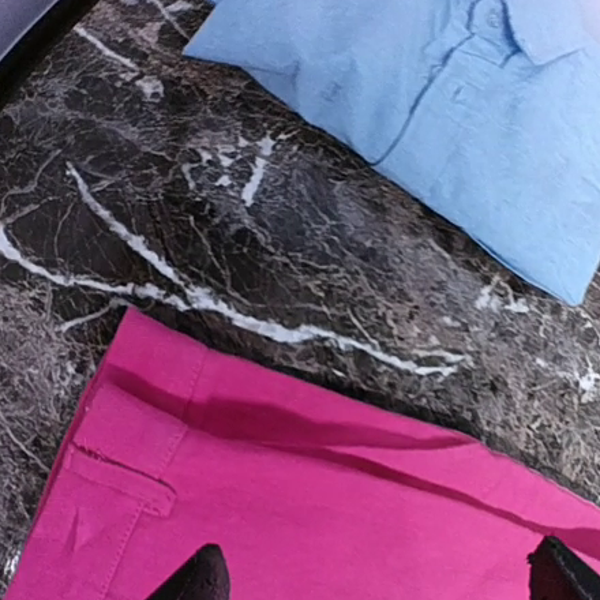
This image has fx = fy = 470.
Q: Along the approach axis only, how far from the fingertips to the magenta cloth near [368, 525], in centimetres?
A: 9 cm.
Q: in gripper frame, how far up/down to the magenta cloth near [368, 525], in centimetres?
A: Down: 9 cm.
